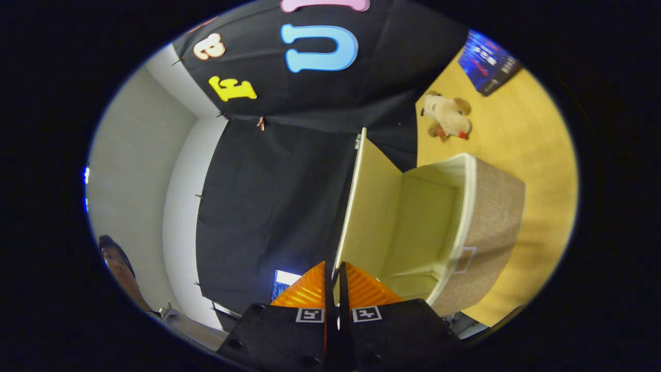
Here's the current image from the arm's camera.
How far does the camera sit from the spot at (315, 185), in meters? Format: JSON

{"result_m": 1.043}

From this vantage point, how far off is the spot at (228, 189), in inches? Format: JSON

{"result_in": 40.5}

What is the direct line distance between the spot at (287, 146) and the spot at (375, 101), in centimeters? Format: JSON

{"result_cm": 66.5}

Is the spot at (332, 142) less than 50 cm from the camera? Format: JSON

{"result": false}

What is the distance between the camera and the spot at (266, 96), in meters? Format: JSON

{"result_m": 0.873}

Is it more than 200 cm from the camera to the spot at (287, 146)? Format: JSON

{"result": false}

